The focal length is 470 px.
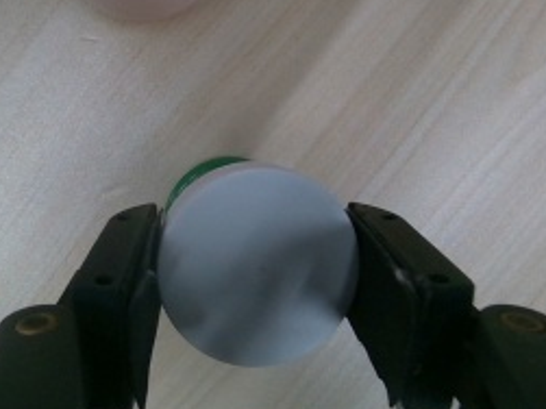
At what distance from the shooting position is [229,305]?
8.9 centimetres

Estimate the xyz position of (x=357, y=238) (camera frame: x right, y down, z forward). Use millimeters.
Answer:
(16, 7, 96)

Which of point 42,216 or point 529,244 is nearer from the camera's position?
point 42,216

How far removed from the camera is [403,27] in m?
0.15

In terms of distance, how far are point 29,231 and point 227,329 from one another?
0.08m

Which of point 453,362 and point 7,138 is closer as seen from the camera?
point 453,362

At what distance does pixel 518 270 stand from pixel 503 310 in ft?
0.35

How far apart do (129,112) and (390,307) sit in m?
0.09

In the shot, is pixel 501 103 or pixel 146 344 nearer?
pixel 146 344

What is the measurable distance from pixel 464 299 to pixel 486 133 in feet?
0.33

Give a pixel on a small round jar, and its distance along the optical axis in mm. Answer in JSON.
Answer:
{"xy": [257, 266], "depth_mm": 89}

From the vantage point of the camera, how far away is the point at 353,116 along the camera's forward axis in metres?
0.15

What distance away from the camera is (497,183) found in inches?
6.50

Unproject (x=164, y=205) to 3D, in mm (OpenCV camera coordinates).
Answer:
(-33, 0, 140)

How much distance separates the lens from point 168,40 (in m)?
0.13

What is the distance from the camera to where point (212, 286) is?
88mm

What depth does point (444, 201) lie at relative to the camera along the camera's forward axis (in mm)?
162

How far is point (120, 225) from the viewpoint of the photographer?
0.09 m
